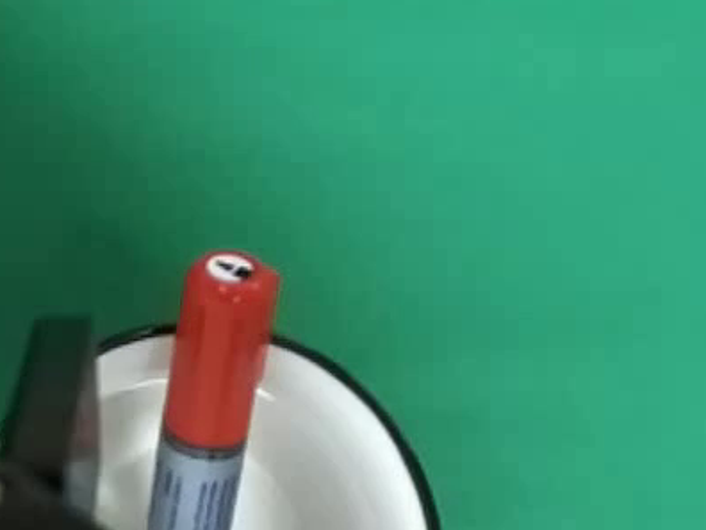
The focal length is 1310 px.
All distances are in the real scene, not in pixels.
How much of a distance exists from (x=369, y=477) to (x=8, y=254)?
0.127 m

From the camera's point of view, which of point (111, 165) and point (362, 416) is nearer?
point (362, 416)

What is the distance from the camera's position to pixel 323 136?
0.369 m

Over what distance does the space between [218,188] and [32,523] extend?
0.251 metres

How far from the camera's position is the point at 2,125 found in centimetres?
34.3

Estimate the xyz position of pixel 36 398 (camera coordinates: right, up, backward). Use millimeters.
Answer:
(-33, -14, -132)

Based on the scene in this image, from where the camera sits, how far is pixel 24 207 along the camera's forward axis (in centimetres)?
34.0

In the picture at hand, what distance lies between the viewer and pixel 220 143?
0.359 metres

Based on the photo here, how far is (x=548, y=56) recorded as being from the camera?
39.4 centimetres

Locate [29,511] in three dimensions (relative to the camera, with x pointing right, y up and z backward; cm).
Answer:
(-2.8, -2.1, -11.1)

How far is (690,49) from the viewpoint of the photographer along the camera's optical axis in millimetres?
408

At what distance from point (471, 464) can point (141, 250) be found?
0.345 ft

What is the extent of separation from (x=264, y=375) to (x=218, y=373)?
0.095ft

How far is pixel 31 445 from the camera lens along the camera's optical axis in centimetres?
12.4

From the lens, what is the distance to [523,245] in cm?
37.7

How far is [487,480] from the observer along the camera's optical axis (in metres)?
0.358

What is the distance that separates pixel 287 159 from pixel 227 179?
1.8 cm

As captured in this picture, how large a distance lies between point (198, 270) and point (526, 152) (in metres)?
0.172

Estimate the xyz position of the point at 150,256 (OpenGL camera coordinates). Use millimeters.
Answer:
(-55, 2, -346)
